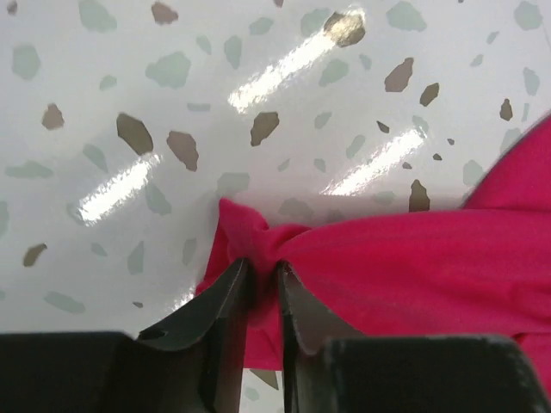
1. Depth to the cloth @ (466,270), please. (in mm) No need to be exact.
The distance from the camera to the cloth comes out to 195 mm.
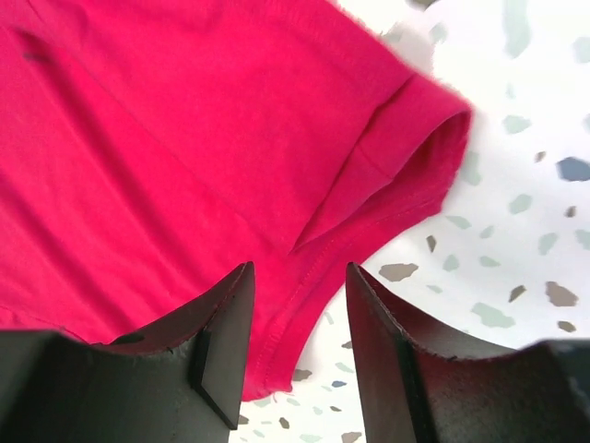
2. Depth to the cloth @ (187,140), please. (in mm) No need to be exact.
The distance from the camera to the cloth @ (187,140) comes out to 197 mm.
